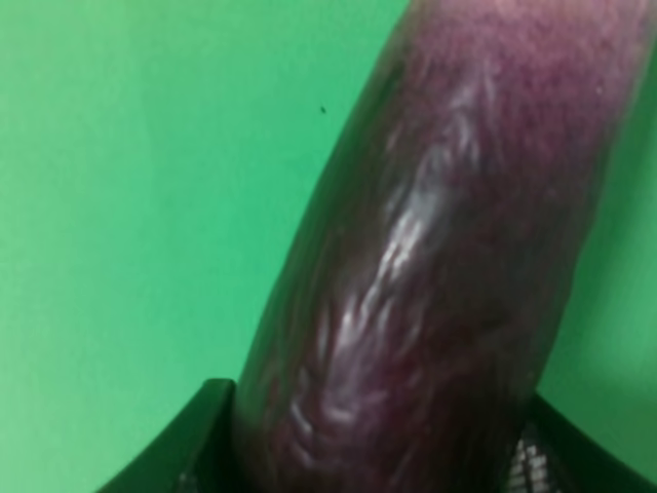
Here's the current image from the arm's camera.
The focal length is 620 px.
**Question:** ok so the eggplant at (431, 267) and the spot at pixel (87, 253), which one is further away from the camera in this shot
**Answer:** The spot at pixel (87, 253) sits farther back.

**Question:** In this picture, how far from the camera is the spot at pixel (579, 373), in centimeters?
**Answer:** Depth: 14.3 centimeters.

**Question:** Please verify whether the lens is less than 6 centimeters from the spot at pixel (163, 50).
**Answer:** no

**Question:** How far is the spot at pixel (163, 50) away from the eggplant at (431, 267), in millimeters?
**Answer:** They're about 84 millimeters apart.

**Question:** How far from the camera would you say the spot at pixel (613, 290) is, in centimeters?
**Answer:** That's 14.0 centimeters.

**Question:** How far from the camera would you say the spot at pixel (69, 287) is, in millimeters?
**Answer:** Roughly 142 millimeters from the viewpoint.

